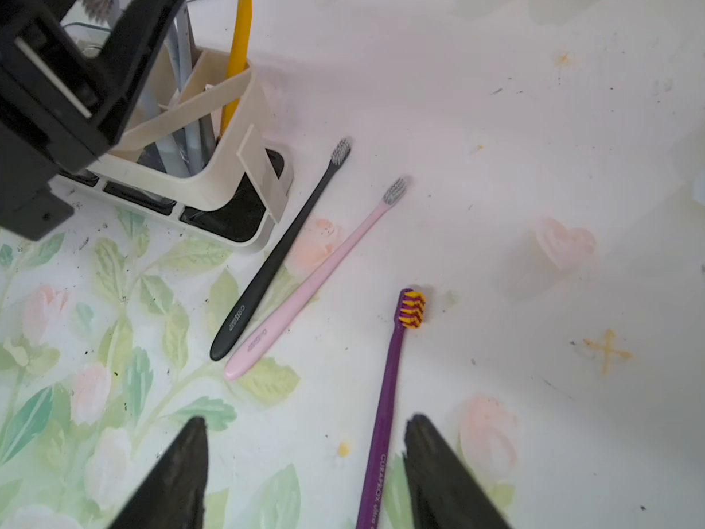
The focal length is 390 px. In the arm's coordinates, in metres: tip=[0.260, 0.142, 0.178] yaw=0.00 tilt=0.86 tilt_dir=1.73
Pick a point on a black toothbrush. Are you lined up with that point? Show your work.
Black toothbrush: pixel (277, 251)
Spot straight below the gripper: (352, 398)
Offset right in the picture: about -0.053 m
Offset up in the picture: about 0.094 m
Picture right, in the arm's axes = (cos(yaw), sin(yaw)) = (cos(0.00), sin(0.00)) = (1.000, 0.000)
Picture up, in the arm's axes = (-sin(yaw), cos(yaw)) = (0.000, 1.000)
Move = offset right * picture right + offset up * picture up = -0.053 * (1.000, 0.000) + 0.094 * (0.000, 1.000) = (-0.053, 0.094) m
Target = tip + move = (0.260, 0.142) + (-0.053, 0.094) = (0.207, 0.236) m
Distance to move = sqrt((-0.053)^2 + 0.094^2) = 0.108 m
Lined up (within 0.02 m)? 0.108 >= 0.02, so no
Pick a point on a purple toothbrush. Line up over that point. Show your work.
Purple toothbrush: pixel (390, 377)
Spot straight below the gripper: (352, 398)
Offset right in the picture: about 0.025 m
Offset up in the picture: about 0.012 m
Picture right, in the arm's axes = (cos(yaw), sin(yaw)) = (cos(0.00), sin(0.00)) = (1.000, 0.000)
Picture up, in the arm's axes = (-sin(yaw), cos(yaw)) = (0.000, 1.000)
Move = offset right * picture right + offset up * picture up = 0.025 * (1.000, 0.000) + 0.012 * (0.000, 1.000) = (0.025, 0.012) m
Target = tip + move = (0.260, 0.142) + (0.025, 0.012) = (0.285, 0.154) m
Distance to move = sqrt(0.025^2 + 0.012^2) = 0.028 m
Lined up already (within 0.02 m)? 0.028 >= 0.02, so no
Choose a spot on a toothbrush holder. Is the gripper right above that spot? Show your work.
Toothbrush holder: pixel (223, 150)
Spot straight below the gripper: (352, 398)
Offset right in the picture: about -0.057 m
Offset up in the picture: about 0.115 m
Picture right, in the arm's axes = (cos(yaw), sin(yaw)) = (cos(0.00), sin(0.00)) = (1.000, 0.000)
Picture up, in the arm's axes = (-sin(yaw), cos(yaw)) = (0.000, 1.000)
Move = offset right * picture right + offset up * picture up = -0.057 * (1.000, 0.000) + 0.115 * (0.000, 1.000) = (-0.057, 0.115) m
Target = tip + move = (0.260, 0.142) + (-0.057, 0.115) = (0.203, 0.257) m
Distance to move = sqrt((-0.057)^2 + 0.115^2) = 0.128 m
Lined up (within 0.02 m)? 0.128 >= 0.02, so no
